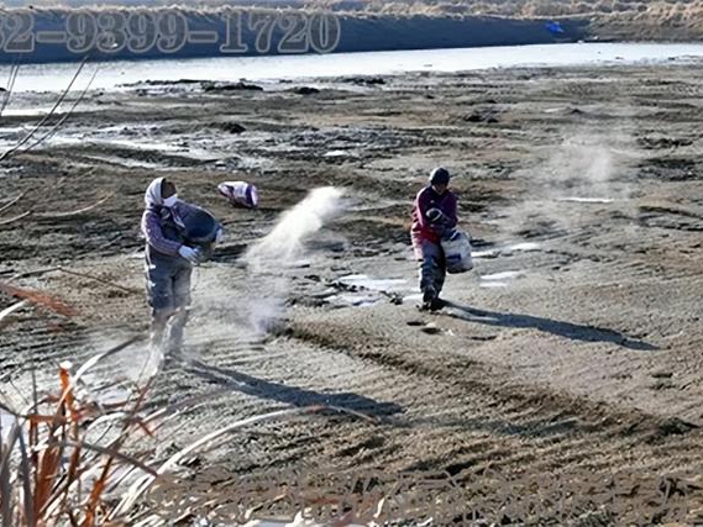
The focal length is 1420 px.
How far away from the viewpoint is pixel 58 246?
1747 cm

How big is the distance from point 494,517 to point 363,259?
8.80m

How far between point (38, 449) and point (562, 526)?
4.52 m

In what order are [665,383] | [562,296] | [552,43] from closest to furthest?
1. [665,383]
2. [562,296]
3. [552,43]

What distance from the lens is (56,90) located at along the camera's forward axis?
3990 cm

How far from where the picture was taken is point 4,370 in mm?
11574

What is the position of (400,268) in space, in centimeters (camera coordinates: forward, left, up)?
(1578, -55, -6)

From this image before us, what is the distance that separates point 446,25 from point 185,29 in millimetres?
14597

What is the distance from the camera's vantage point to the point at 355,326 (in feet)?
42.9

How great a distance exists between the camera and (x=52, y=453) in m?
3.52

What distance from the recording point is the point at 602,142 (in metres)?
27.0

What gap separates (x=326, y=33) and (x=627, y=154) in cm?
3879

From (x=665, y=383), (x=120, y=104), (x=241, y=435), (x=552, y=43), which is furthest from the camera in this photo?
(x=552, y=43)

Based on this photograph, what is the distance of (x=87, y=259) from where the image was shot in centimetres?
1663

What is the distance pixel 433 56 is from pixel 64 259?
146ft

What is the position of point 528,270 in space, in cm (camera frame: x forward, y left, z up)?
(1556, -194, -8)

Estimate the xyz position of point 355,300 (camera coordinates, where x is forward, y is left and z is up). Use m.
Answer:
(14.26, -0.04, -0.37)

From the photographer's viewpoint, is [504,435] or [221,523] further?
[504,435]

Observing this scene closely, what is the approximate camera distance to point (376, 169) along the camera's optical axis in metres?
23.7

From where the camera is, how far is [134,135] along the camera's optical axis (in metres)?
29.6

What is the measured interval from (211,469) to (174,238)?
322 cm

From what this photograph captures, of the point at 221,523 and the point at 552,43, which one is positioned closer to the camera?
the point at 221,523

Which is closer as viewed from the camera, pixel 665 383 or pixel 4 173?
pixel 665 383
